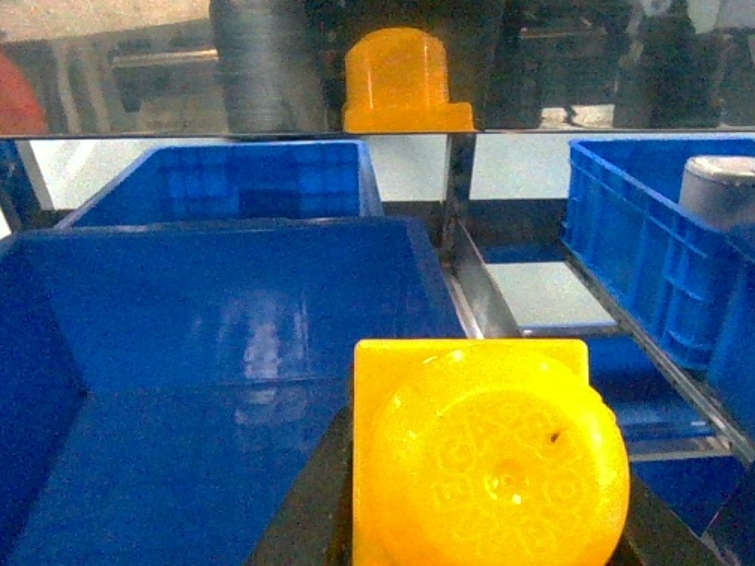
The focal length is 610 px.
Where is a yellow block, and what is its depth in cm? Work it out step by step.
Position in the image: (491, 467)
Opposite edges: (354, 492), (628, 492)
Apparent size = 628 - 354 = 274 px
True size ~ 3.1 cm
Distance from the camera = focal length * true size / apparent size = 610 * 3.1 / 274 = 6.9 cm
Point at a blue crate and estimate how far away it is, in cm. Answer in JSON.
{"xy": [284, 179], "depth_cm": 94.2}
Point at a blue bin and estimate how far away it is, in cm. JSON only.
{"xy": [120, 395], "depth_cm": 58.6}
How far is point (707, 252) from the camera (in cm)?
58.9
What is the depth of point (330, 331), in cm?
58.3
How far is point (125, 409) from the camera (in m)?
0.57
